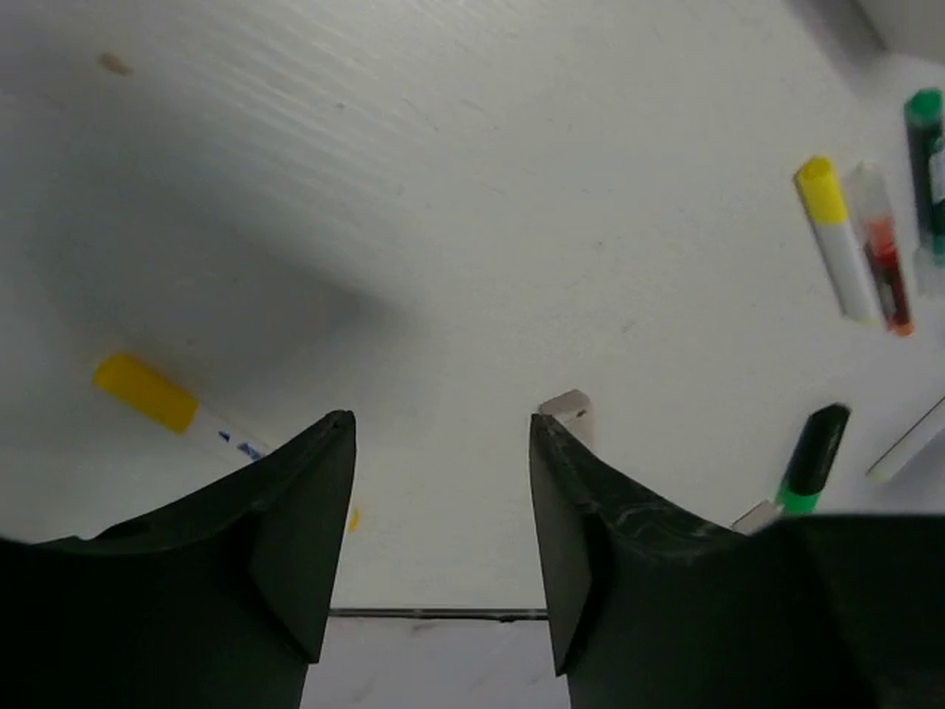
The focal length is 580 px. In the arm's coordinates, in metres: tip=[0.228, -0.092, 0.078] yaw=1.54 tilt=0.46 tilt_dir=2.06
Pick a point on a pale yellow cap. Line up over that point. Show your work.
Pale yellow cap: at (129, 380)
Where the gripper would land: (373, 302)
Gap right in the picture ≈ -0.079 m
Gap up in the picture ≈ -0.007 m
Picture right, in the arm's axes = (cos(yaw), sin(yaw)) = (cos(1.54), sin(1.54)) = (0.031, 1.000)
Picture up, in the arm's axes = (-sin(yaw), cos(yaw)) = (-1.000, 0.031)
Move = gap right · picture right + gap up · picture up = -0.079 · (0.031, 1.000) + (-0.007) · (-1.000, 0.031) = (0.005, -0.079) m
Goal = tip + move = (0.228, -0.092) + (0.005, -0.079) = (0.233, -0.171) m
Distance to move = √(0.005² + (-0.079)²) = 0.079 m
Lined up before the move (within 0.02 m)? 0.079 ≥ 0.02, so no
